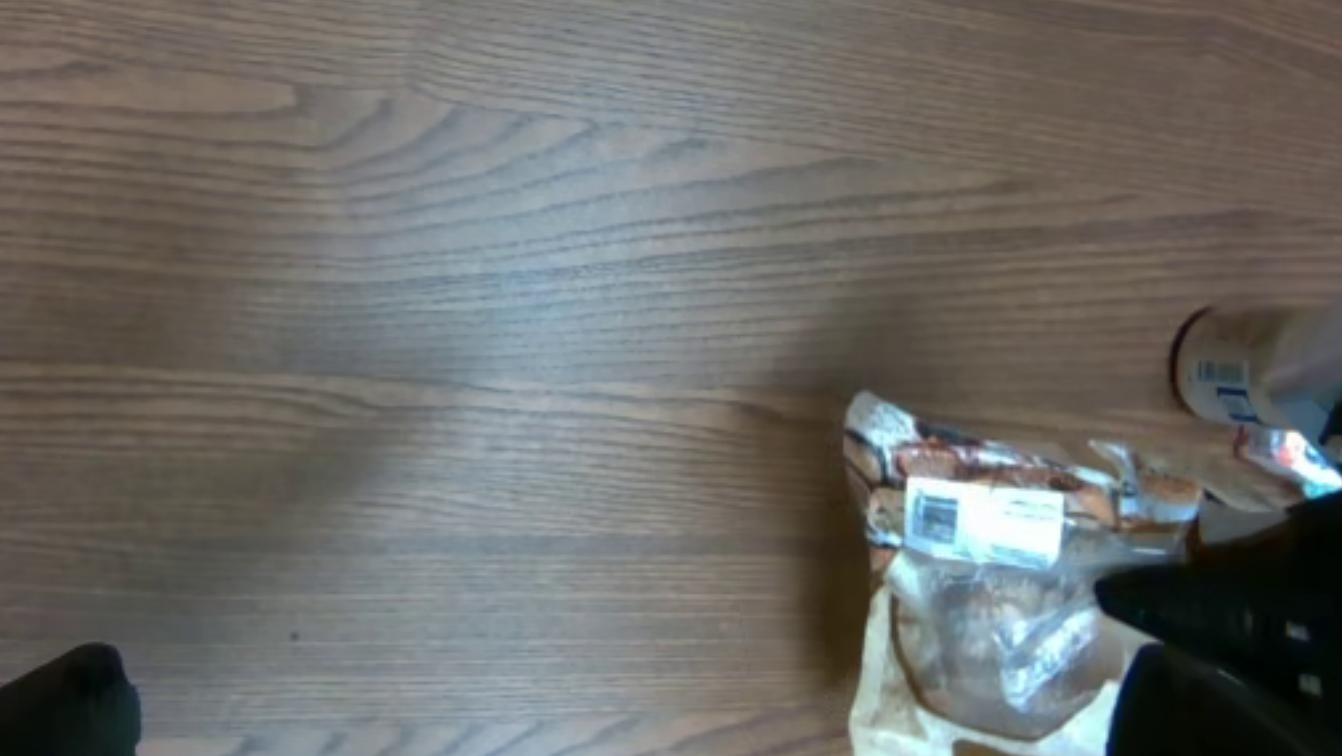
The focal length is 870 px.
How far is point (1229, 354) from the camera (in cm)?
45.9
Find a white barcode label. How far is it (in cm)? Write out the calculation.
Location: (974, 523)
Edge pixels: (907, 516), (1062, 532)
Apparent size = sqrt((1062 - 907)^2 + (532 - 516)^2) = 156 px
Physical size: about 5.4 cm
Depth = focal length * physical size / apparent size = 870 * 5.4 / 156 = 30.1 cm
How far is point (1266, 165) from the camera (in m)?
0.495
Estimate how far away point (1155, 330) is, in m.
0.485
